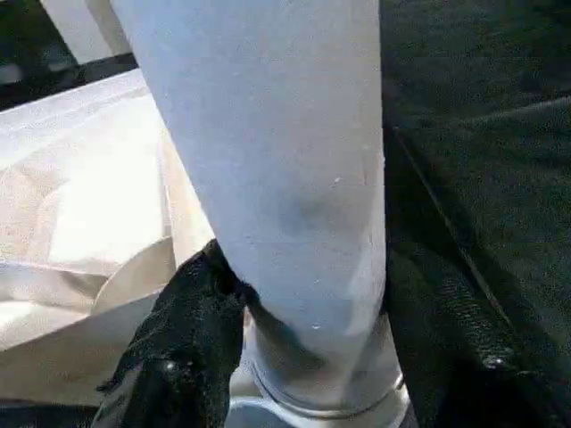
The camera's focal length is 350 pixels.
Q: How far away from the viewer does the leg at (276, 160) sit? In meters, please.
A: 0.059 m.
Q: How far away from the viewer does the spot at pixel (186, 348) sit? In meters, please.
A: 0.068 m.
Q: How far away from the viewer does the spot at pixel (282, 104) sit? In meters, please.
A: 0.054 m.
